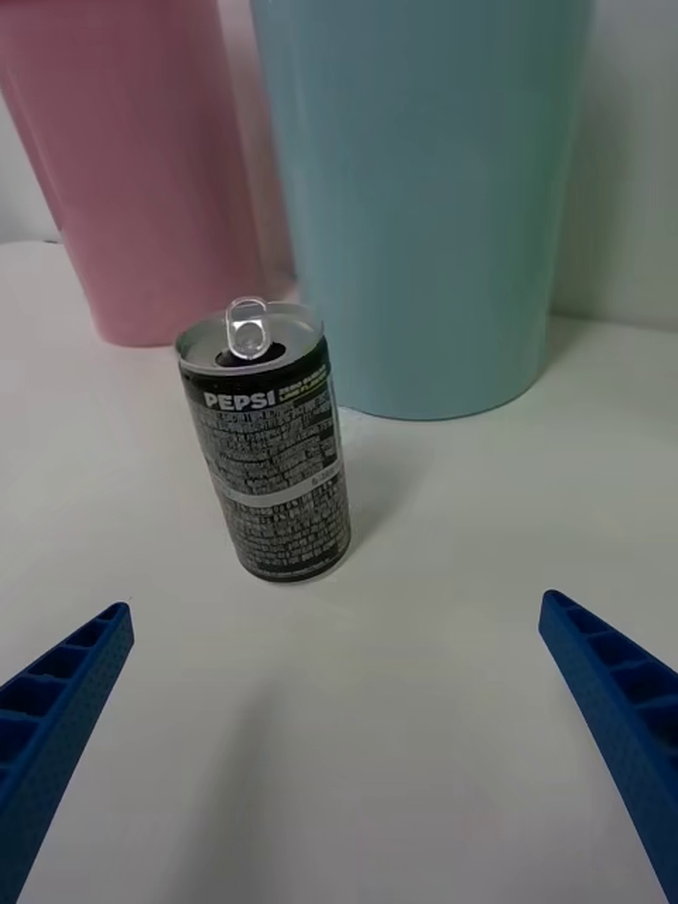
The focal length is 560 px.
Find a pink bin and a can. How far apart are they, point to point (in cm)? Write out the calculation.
Pink bin: at (134, 139), depth ≈ 35.0 cm
Can: at (262, 403), depth ≈ 17.9 cm
Offset in the image plane ≈ 21.2 cm
Depth offset = 35.0 − 17.9 = 17.1 cm
Distance = √(offset in the image plane² + depth offset²) = √(21.2² + 17.1²) = 27.2 cm
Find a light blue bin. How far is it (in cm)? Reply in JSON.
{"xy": [423, 184], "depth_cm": 24.2}
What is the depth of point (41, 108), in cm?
33.9
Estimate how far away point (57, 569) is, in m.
0.255
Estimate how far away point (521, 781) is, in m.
0.164
